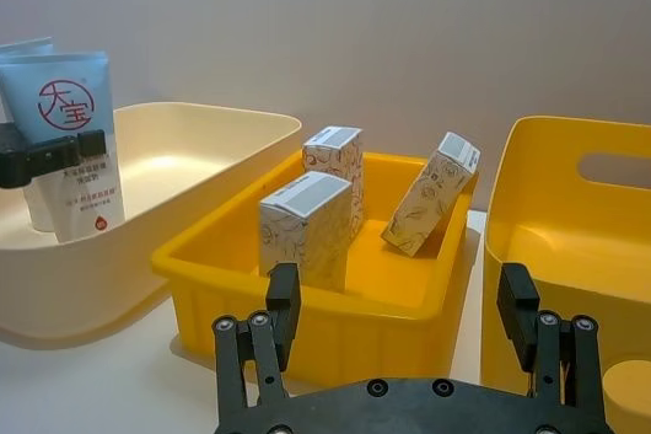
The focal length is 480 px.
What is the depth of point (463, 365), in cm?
31.8
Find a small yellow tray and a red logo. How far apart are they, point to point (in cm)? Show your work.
Small yellow tray: at (391, 326), depth ≈ 24.6 cm
Red logo: at (66, 105), depth ≈ 35.4 cm
Gap across the image ≈ 26.9 cm
Depth gap = 35.4 − 24.6 = 10.8 cm
Total distance = √(gap across the image² + depth gap²) = √(26.9² + 10.8²) = 29.0 cm
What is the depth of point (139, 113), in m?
0.61
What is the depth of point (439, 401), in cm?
11.4
